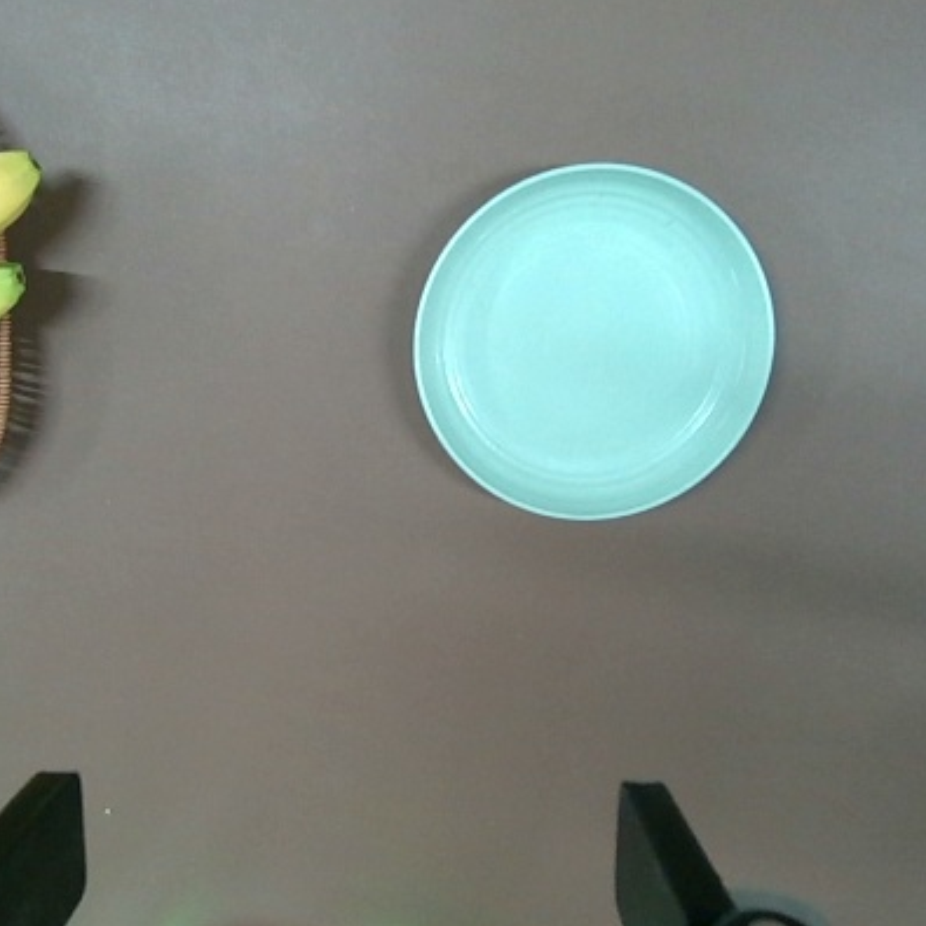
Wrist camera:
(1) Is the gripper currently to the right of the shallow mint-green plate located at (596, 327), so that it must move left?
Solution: No.
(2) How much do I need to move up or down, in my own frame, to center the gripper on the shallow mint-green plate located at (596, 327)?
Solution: Up by 0.123 m.
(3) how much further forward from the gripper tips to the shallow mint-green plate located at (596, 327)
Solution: Roughly 0.372 m.
